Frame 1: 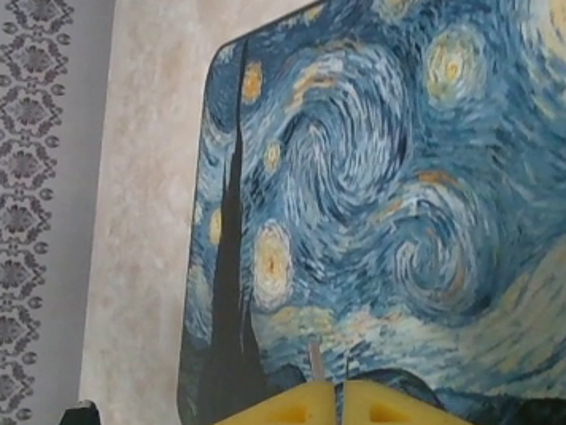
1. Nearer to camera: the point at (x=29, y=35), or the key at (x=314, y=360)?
key at (x=314, y=360)
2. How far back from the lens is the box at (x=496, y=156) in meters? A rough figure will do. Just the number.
0.10
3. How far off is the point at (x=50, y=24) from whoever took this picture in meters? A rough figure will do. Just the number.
0.72
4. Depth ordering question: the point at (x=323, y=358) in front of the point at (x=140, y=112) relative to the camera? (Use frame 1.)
yep
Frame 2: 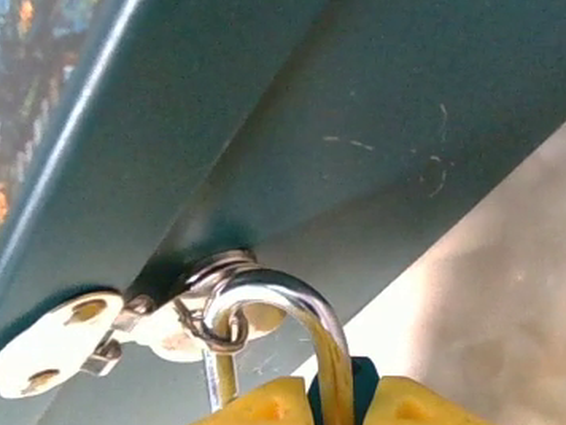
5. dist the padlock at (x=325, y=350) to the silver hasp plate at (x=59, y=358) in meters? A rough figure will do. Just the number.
0.03
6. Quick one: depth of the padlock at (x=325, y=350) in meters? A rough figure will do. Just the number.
0.08
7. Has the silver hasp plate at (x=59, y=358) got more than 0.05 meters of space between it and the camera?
yep
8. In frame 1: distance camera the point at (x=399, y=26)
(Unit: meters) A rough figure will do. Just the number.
0.12
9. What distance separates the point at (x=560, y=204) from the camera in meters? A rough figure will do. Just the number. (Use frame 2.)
0.09
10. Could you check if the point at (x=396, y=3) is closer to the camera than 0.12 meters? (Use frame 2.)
yep
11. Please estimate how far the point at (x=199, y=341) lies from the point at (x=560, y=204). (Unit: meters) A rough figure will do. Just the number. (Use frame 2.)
0.06
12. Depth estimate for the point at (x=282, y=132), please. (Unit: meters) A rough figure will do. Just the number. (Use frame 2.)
0.07
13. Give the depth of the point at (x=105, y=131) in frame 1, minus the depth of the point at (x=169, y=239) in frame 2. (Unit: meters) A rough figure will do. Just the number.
0.60
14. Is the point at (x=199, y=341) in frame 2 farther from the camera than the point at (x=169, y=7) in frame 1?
nope
